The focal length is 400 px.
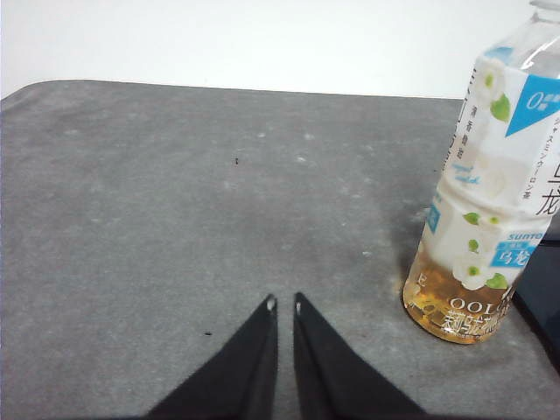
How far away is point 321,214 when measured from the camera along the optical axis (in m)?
0.38

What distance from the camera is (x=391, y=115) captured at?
0.64 metres

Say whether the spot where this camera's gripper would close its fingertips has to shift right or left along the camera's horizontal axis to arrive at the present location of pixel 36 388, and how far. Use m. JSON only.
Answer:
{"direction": "left", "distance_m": 0.140}

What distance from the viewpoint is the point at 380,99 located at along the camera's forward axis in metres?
0.70

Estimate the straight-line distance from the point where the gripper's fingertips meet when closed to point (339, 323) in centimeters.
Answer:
16.0

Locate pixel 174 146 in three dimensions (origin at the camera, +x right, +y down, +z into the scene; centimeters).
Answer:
(-13.8, -7.9, 48.9)

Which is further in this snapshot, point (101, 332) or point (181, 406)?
point (101, 332)

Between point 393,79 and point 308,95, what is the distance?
15.4 cm

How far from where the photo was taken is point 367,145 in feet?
1.74

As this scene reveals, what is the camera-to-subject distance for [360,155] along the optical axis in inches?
19.73

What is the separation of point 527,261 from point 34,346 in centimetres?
29.4

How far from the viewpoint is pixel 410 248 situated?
346mm

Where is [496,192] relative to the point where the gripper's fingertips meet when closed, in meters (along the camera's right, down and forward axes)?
(0.101, -0.039, 0.072)

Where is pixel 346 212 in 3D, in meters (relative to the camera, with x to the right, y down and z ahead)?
(0.058, 0.001, 0.389)

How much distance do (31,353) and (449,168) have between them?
10.34 inches

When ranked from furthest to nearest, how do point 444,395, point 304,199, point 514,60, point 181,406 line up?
point 304,199 > point 444,395 > point 514,60 > point 181,406

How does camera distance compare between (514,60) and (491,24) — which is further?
(491,24)

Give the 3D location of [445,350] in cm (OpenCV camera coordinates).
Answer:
(10.3, 9.0, 25.9)

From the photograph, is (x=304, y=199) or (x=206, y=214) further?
(x=304, y=199)

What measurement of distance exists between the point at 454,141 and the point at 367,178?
246 millimetres

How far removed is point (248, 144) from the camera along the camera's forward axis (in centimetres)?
50.8

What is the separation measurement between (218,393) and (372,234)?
30.3 centimetres

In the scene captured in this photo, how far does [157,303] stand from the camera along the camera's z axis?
27.8 cm

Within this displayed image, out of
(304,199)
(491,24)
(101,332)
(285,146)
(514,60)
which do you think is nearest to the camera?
(514,60)

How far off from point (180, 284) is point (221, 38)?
1.627 ft

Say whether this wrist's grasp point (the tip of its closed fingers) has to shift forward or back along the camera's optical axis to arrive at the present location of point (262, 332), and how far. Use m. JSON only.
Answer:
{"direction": "back", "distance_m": 0.028}

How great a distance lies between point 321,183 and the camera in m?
0.43
